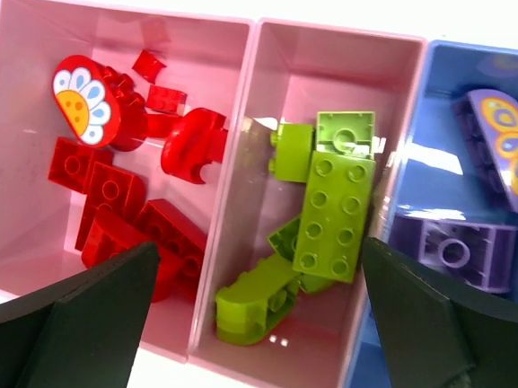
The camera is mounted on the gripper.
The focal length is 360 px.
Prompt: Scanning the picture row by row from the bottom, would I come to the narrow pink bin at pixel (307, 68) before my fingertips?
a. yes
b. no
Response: b. no

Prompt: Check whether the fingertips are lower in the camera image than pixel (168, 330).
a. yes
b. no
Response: b. no

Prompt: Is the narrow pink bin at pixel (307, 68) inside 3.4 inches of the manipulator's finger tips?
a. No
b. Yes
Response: a. No

